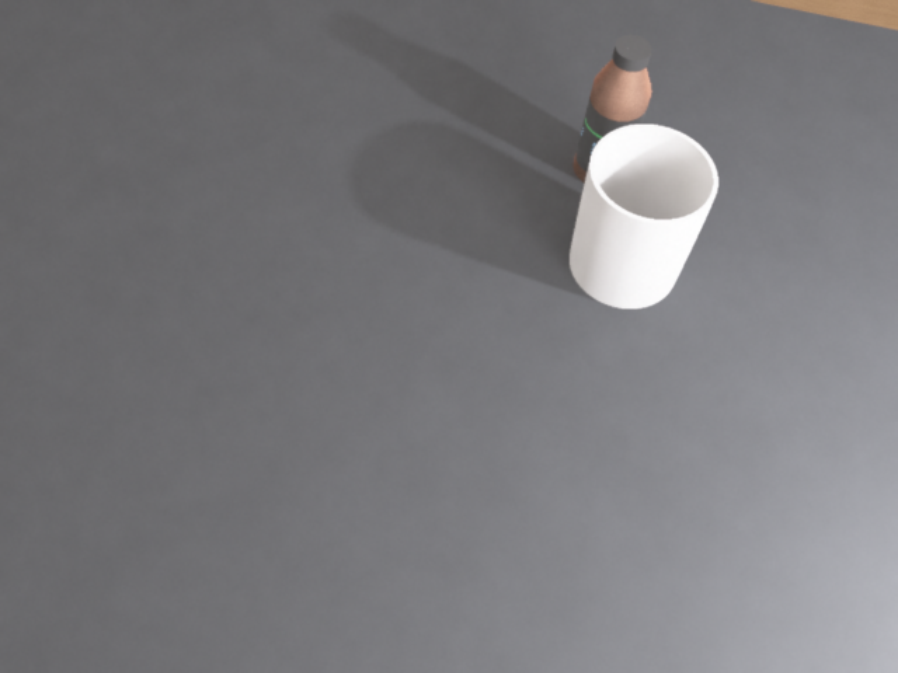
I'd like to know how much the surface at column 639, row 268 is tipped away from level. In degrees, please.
88
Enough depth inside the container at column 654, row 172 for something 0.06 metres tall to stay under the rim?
yep
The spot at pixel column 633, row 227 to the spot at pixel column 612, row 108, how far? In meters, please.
0.13
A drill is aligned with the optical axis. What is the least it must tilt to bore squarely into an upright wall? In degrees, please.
57
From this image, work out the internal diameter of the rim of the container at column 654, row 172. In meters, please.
0.10
